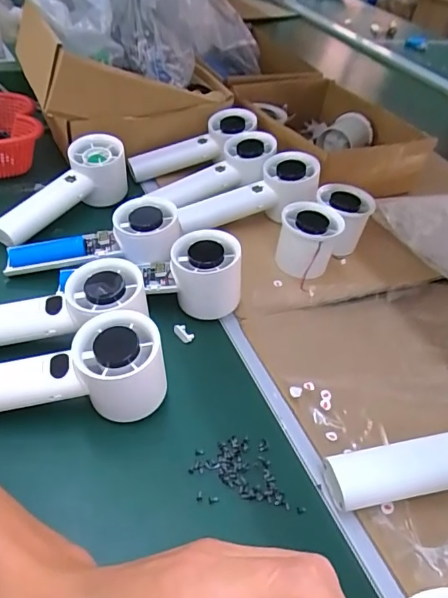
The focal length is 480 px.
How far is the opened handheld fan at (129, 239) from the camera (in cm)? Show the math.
Opposite edges: (8, 247), (181, 232)
Physical span ≈ 15.8 cm
Span in pixels = √((181 - 8)² + (247 - 232)²) = 174 px
Distance from the camera = focal length · physical span / span in pixels = 480 · 15.8 / 174 = 43.6 cm
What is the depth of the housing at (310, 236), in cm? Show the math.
Opposite edges: (309, 201), (309, 279)
Physical span ≈ 7.4 cm
Span in pixels = 279 - 201 = 78 px
Distance from the camera = focal length · physical span / span in pixels = 480 · 7.4 / 78 = 45.5 cm
